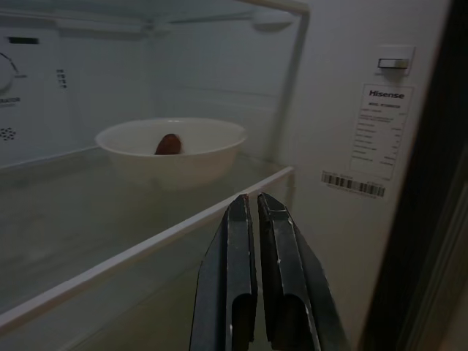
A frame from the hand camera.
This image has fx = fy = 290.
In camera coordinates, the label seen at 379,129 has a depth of 280 mm.
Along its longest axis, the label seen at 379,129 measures 88 mm.
